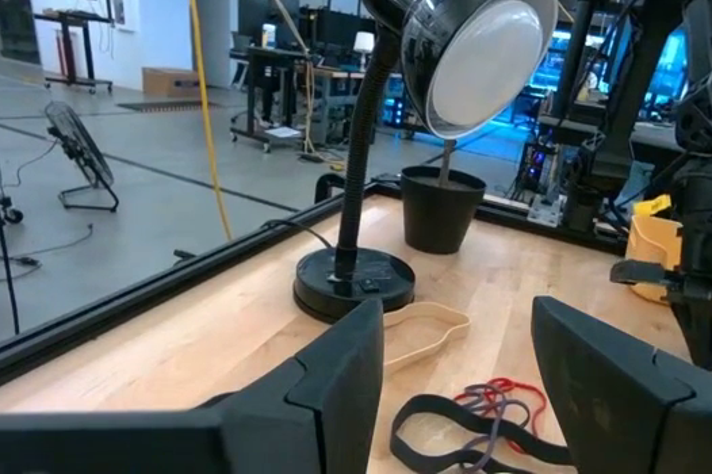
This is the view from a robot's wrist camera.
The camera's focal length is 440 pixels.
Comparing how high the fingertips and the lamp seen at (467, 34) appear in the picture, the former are lower.
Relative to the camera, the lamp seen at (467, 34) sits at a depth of 28.1 cm.
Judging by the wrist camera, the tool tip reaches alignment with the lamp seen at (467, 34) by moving up.
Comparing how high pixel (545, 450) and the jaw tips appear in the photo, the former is lower.
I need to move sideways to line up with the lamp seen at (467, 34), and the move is 2.3 cm right.
